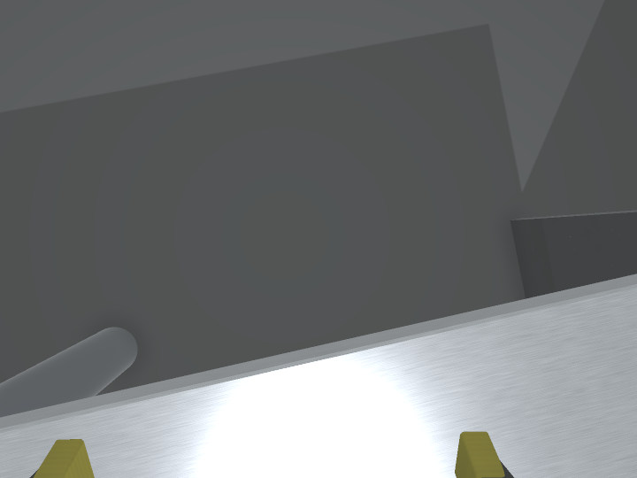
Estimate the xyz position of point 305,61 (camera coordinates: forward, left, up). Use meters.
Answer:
(0.956, 0.026, 0.360)

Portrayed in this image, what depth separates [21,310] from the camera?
919mm

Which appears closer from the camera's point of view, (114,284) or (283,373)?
(283,373)

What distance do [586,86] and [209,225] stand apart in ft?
2.762

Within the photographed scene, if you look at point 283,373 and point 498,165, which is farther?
point 498,165

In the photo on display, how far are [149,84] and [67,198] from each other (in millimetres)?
276

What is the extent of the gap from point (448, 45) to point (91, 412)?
0.952 m

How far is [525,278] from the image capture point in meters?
0.973

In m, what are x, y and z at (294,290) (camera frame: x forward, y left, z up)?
(0.957, 0.049, -0.105)

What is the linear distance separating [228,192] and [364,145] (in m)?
0.293

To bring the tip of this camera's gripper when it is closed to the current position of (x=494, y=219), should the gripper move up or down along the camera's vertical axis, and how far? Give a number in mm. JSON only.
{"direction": "up", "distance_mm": 88}

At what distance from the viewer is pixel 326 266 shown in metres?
0.962

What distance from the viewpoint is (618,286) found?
302mm

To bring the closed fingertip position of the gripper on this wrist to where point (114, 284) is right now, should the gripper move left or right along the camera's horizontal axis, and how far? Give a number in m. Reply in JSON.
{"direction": "left", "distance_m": 0.393}

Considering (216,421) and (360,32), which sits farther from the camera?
(360,32)

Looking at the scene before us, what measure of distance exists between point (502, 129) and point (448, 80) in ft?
0.504

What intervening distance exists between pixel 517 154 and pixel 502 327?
31.35 inches

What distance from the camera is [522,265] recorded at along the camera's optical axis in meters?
0.977

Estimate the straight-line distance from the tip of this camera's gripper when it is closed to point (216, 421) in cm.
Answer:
19.3

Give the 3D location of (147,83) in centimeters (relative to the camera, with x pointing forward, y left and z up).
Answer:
(93.3, 33.9, 30.7)

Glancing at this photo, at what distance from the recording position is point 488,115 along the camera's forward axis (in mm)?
984

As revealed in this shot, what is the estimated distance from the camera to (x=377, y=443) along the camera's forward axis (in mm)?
285

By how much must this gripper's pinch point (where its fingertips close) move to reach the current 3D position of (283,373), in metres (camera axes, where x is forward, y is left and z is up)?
(0.179, 0.011, -0.034)

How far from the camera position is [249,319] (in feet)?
3.121

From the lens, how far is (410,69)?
0.971m
